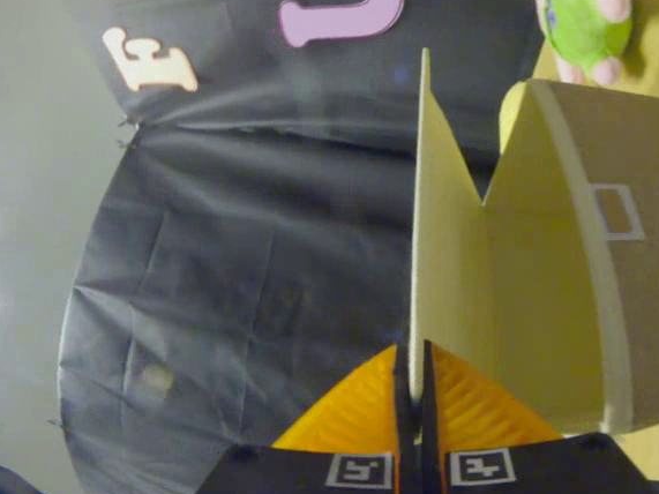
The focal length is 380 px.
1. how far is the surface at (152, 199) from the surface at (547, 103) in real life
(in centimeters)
121.9 cm
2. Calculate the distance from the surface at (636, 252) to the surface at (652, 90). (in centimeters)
28.5 cm
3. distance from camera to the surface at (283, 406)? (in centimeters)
82.9 cm
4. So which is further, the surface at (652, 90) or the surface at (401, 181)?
the surface at (401, 181)
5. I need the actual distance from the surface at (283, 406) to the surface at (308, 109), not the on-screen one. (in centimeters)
92.0 cm
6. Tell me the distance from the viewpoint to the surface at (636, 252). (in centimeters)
14.0 cm
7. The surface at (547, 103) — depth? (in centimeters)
20.2 cm
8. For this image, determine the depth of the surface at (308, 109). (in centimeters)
104.7 cm
